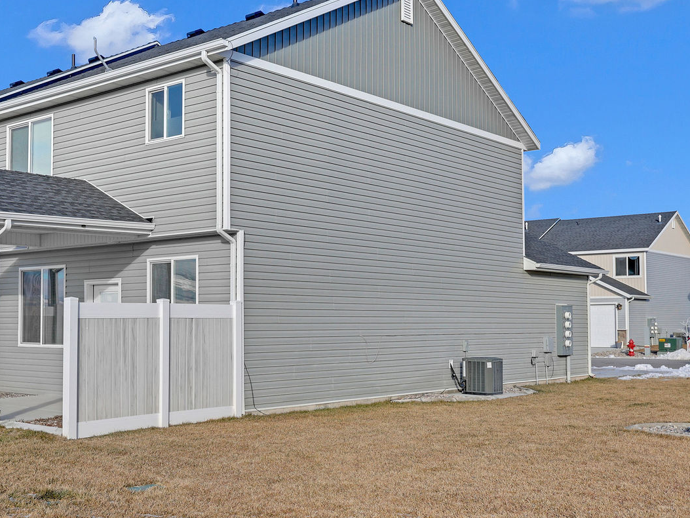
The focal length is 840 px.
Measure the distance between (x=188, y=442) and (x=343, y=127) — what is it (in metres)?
7.50

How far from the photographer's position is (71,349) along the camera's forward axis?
10.6m

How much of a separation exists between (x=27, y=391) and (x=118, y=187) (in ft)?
14.9

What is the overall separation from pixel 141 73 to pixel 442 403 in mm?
8141

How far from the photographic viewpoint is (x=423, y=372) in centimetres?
1760

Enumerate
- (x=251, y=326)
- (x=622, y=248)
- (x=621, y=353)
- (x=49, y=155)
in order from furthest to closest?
(x=622, y=248)
(x=621, y=353)
(x=49, y=155)
(x=251, y=326)

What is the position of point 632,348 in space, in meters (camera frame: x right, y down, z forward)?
(11.96, 3.78, 36.39)

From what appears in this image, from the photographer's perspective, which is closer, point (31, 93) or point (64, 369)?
point (64, 369)

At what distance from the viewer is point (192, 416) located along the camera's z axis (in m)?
12.4

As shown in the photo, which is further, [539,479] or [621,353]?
[621,353]

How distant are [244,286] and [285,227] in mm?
1504

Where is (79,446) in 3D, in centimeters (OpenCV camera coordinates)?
(-329, 231, 1009)

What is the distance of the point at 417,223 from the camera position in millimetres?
17606

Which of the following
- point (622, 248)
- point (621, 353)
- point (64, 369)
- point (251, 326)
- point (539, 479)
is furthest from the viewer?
point (622, 248)

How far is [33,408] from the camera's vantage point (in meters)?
13.4

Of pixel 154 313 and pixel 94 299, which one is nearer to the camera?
pixel 154 313

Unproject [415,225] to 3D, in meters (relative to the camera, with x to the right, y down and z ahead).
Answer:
(1.41, -0.68, 17.55)

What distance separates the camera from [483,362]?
58.2ft

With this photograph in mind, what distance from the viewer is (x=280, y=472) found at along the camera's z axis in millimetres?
8612

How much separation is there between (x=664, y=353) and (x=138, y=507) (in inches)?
1386

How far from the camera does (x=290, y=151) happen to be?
14.7m

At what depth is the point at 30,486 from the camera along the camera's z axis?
773cm

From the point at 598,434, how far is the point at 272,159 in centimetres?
671
